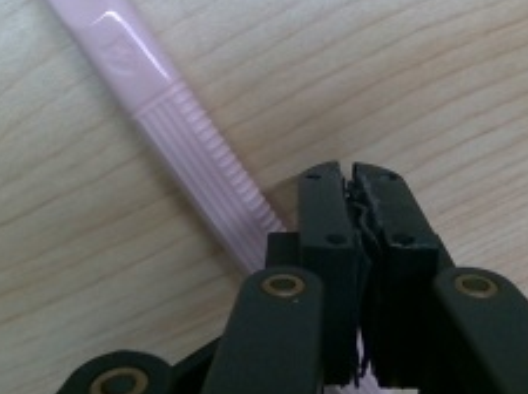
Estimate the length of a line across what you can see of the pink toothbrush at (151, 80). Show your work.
True size ≈ 1.3 cm
Opposite edges: (119, 103), (173, 65)
Size in pixels = √((173 - 119)² + (103 - 65)²) = 66 px
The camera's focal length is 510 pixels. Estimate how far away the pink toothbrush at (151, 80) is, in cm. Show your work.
Depth = focal length · true size / size in pixels = 510 · 1.3 / 66 = 10.0 cm
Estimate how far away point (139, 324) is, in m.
0.110
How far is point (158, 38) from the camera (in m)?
0.098
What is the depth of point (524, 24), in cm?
11.2
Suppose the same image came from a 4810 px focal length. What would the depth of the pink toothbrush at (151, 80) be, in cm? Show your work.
Depth = focal length · true size / size in pixels = 4810 · 1.3 / 66 = 94.7 cm
